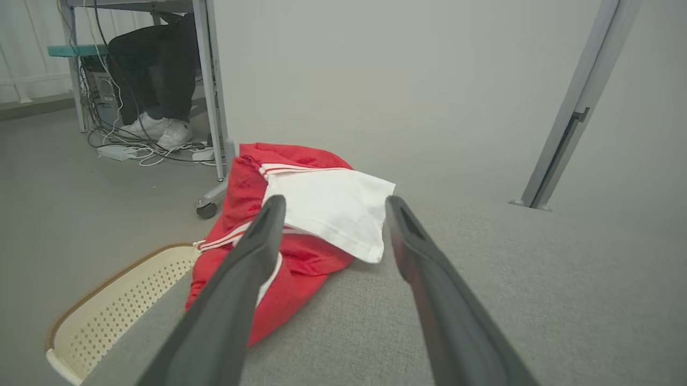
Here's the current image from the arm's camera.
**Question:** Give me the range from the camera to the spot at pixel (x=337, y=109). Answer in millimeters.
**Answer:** 791 mm

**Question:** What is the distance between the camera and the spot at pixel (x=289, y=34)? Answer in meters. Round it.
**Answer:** 0.74 m

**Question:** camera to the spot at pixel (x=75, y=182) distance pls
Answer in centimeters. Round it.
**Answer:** 119 cm

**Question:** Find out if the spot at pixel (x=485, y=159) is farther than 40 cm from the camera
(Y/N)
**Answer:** Y

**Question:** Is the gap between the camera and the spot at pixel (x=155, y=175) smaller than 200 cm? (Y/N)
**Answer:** Y

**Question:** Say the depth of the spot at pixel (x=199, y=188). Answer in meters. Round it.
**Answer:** 1.19 m

